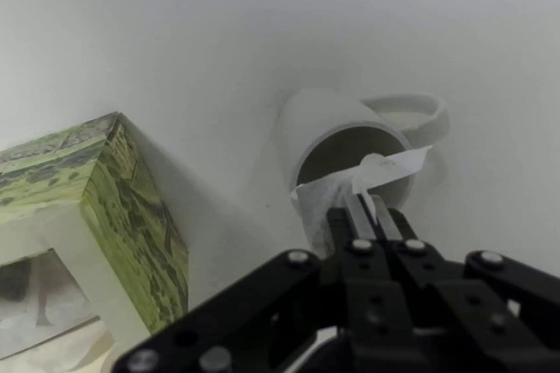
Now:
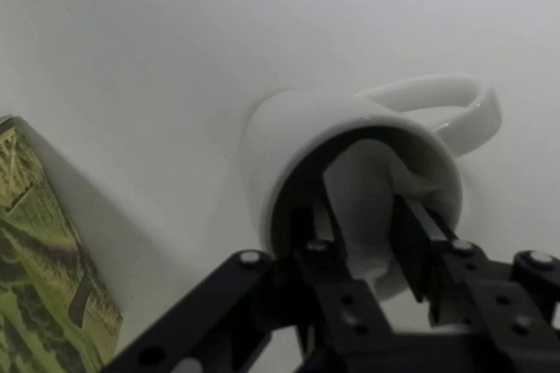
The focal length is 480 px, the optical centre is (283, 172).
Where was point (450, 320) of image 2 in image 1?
on the gripper
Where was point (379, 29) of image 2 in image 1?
[374, 44]
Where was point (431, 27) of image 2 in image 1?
[412, 41]
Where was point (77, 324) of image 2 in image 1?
[170, 254]
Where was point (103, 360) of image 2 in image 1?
[185, 278]
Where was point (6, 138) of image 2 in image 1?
[119, 130]
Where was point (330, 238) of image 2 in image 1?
on the gripper
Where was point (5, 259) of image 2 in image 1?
[136, 213]
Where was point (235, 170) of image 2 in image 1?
[270, 146]
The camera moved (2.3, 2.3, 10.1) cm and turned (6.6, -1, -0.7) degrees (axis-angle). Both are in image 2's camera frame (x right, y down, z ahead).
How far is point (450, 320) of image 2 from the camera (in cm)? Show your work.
Same point in image 1: it moves with the camera, so can't triangulate
Estimated depth ~ 12.9 cm
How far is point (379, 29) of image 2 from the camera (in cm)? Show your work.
Same point in image 1: (374, 44)
Lens distortion: small
With the camera's turn undone = (374, 44) rotated by (-6.6, 1, 0.7) degrees = (382, 103)
Disparity in y = 103 - 29 = 74 px
Pixels from centre = 103 - 172 = -69 px
Depth = (focal length * move down - pixels from centre * move ahead) / disparity = (480 * 2.3 - (-69) * 10.1) / 74 = (1104 - (-696.9)) / 74 = 1800.9 / 74 = 24.3 cm
